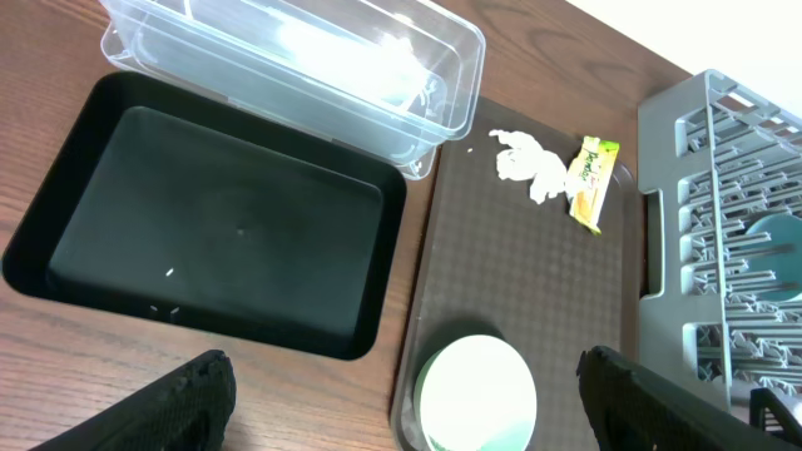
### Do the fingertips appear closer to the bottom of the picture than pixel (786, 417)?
No.

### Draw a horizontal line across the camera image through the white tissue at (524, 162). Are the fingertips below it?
Yes.

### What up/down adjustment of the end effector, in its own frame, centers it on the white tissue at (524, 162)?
Move 3.0 in down.

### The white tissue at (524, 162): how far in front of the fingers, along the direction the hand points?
Around 16.1 in forward.

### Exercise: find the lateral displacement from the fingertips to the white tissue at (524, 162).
My estimate is 5.8 in right.

